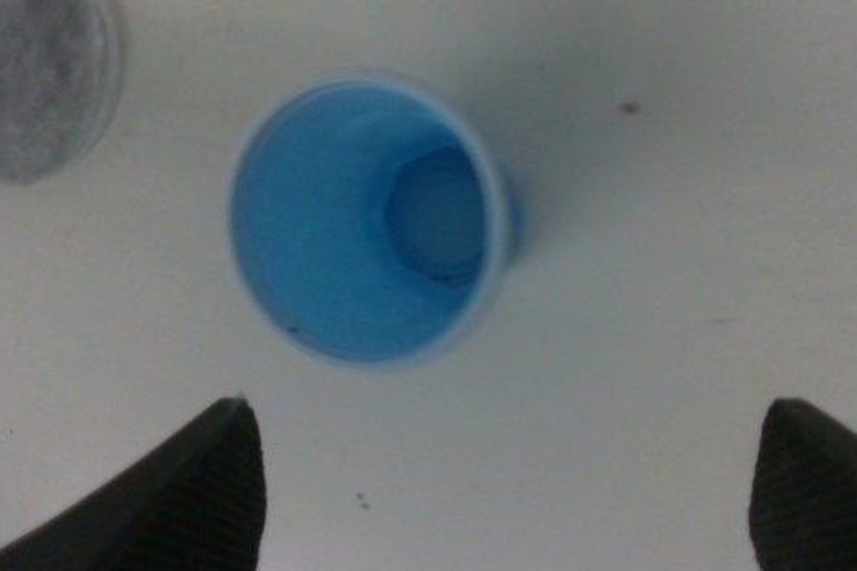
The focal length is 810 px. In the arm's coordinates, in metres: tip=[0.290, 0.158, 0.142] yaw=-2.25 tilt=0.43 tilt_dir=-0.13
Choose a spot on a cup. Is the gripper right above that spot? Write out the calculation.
Cup: at (374, 219)
Going straight down, the gripper lands at: (587, 362)
Gap right in the picture ≈ -0.066 m
Gap up in the picture ≈ 0.045 m
Picture right, in the arm's axes = (cos(yaw), sin(yaw)) = (cos(-2.25), sin(-2.25)) = (-0.628, -0.778)
Picture up, in the arm's axes = (-sin(yaw), cos(yaw)) = (0.778, -0.628)
Move = gap right × picture right + gap up × picture up = -0.066 × (-0.628, -0.778) + 0.045 × (0.778, -0.628) = (0.076, 0.023) m
Target = tip + move = (0.290, 0.158) + (0.076, 0.023) = (0.366, 0.181) m
Distance to move = √(0.076² + 0.023²) = 0.079 m
Lined up (within 0.02 m)? 0.079 ≥ 0.02, so no
